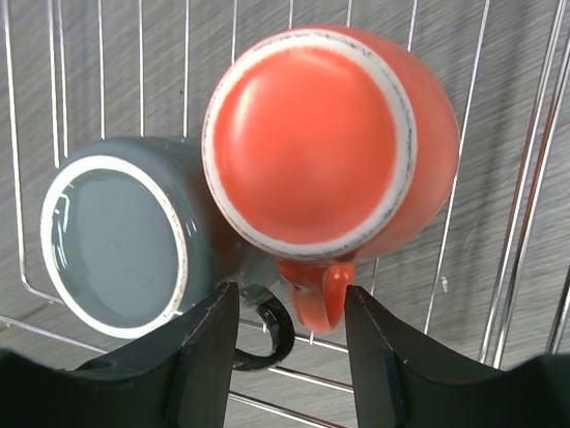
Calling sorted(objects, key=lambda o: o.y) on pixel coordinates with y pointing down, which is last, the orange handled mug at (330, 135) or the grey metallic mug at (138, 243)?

the grey metallic mug

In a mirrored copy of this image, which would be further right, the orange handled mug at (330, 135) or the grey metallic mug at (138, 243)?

the grey metallic mug

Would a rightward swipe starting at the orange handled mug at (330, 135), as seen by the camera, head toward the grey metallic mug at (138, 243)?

no

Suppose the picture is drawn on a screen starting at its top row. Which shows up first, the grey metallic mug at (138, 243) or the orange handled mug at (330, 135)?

the orange handled mug

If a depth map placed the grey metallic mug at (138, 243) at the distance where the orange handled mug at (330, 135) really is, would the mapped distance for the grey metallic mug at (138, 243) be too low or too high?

too low

